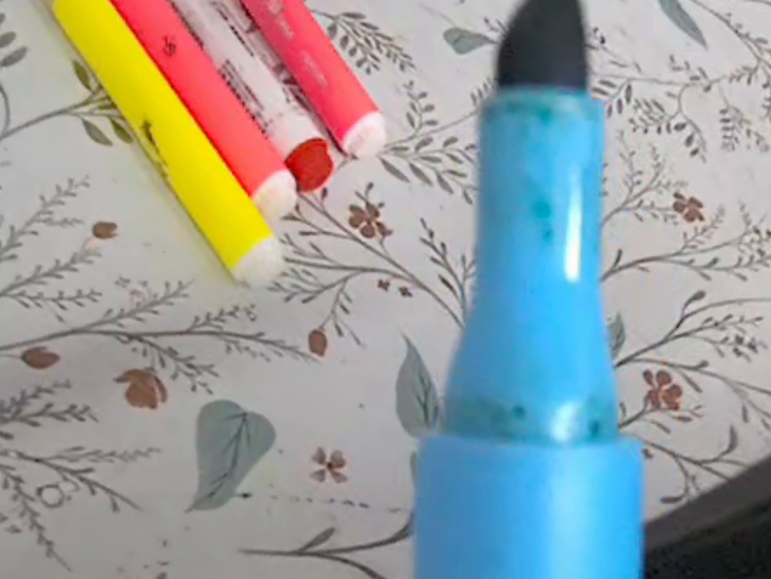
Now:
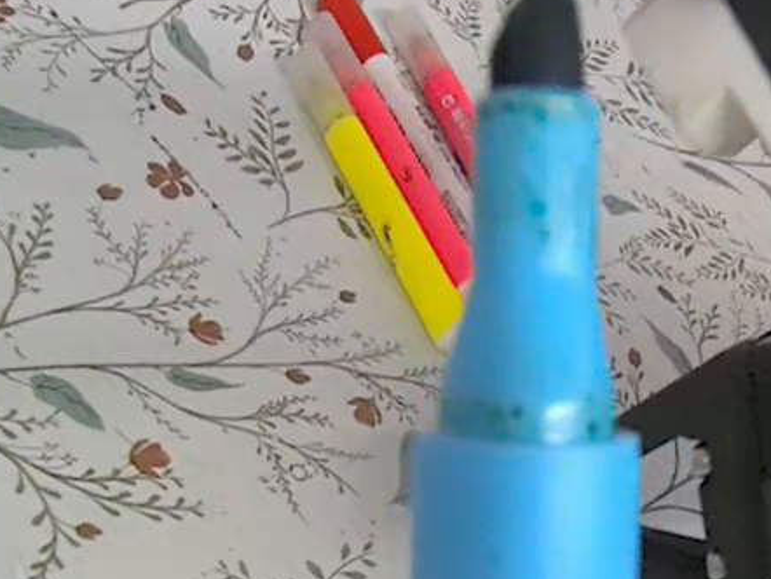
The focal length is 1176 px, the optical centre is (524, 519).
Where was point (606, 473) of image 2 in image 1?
moved
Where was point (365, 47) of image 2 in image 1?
out of view
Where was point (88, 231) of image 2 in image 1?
out of view
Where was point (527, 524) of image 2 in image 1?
moved
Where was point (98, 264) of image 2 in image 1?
out of view
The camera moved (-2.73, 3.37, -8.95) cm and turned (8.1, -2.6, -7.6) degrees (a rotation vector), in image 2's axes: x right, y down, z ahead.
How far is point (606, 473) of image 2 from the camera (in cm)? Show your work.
Same point in image 1: it moved, so can't triangulate
Depth by eye ≈ 6.8 cm
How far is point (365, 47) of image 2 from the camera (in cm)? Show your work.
Same point in image 1: out of view, so can't triangulate
Depth by eye ≈ 47.4 cm
